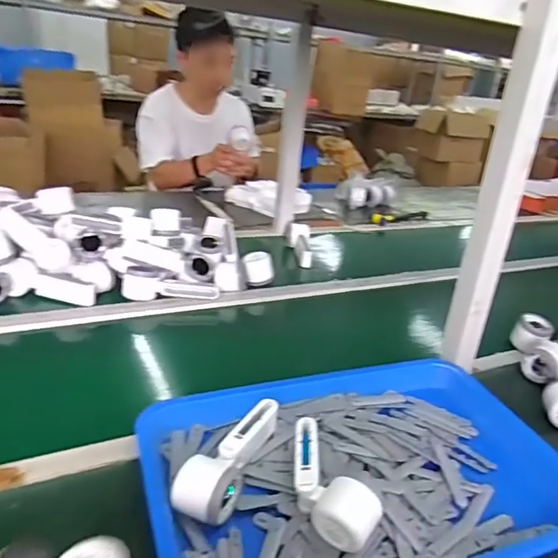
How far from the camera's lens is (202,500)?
0.49m

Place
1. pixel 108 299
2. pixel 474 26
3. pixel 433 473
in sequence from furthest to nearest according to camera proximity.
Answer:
1. pixel 474 26
2. pixel 108 299
3. pixel 433 473

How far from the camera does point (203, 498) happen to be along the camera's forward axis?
494 millimetres

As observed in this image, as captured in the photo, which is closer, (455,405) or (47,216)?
(455,405)

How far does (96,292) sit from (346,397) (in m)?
0.50

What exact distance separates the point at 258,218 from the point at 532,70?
0.97 meters

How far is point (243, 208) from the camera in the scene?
1.56m

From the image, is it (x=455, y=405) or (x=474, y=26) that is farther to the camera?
(x=474, y=26)

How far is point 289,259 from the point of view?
129.8 cm

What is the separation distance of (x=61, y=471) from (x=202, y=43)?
4.866ft

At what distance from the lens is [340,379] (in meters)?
0.72

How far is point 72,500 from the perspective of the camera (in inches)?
22.15

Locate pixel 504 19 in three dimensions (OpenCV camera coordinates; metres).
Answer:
(0.277, -0.317, 0.629)

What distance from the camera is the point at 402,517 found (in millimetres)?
516

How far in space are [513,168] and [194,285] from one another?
1.893 ft

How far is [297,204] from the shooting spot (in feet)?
4.85

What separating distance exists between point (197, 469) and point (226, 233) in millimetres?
632

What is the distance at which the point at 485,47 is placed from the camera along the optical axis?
1169 mm

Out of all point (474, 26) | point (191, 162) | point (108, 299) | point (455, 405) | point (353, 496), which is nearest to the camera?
point (353, 496)

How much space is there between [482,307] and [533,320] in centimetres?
22.1

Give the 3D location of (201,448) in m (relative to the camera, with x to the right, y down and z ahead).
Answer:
(-0.091, 0.204, 0.604)

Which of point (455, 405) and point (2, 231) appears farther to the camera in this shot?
point (2, 231)

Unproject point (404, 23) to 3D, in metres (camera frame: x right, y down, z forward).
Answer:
(0.292, -0.583, 1.193)
